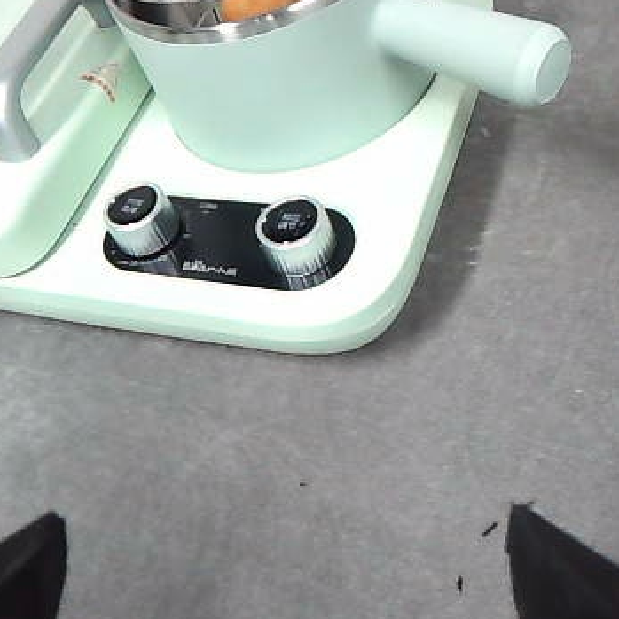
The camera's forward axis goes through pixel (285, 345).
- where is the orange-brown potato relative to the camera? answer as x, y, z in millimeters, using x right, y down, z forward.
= (-8, -142, 329)
